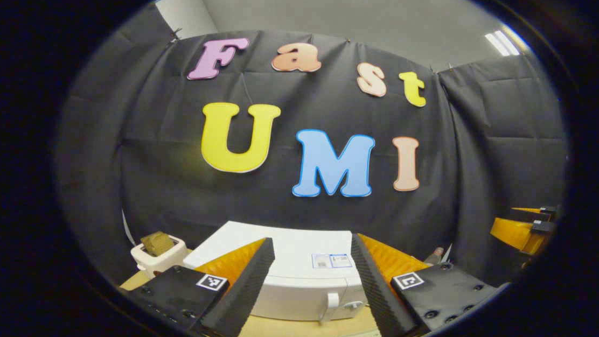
1. Pick the nearer of pixel x=404, y=155 and the white microwave oven near x=295, y=282.
The white microwave oven near x=295, y=282.
2. I want to know how far pixel x=354, y=72 is from the camera.
761 mm.
3. Does pixel x=266, y=119 appear closer to the camera than pixel x=385, y=260 in this picture? True or false?
False.
4. Distance of the white microwave oven near x=295, y=282 relative to pixel x=354, y=72?
1020 mm.
